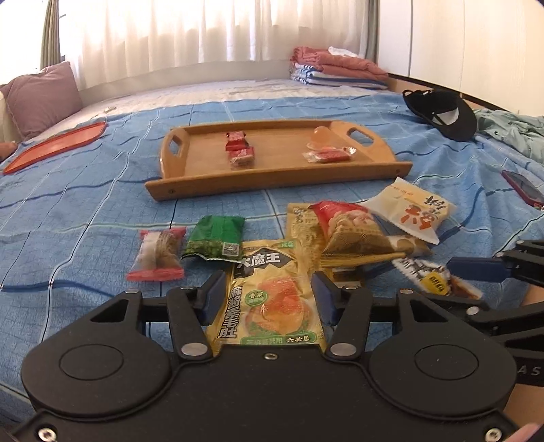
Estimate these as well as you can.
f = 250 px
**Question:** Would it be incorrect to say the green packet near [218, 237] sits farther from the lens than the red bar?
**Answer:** yes

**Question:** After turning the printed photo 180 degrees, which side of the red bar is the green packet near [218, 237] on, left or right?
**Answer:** right

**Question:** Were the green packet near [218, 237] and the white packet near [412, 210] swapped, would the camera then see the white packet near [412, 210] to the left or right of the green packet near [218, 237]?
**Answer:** left

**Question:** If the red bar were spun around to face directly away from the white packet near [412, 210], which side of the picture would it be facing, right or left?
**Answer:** left

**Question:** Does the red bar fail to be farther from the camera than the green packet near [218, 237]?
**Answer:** no

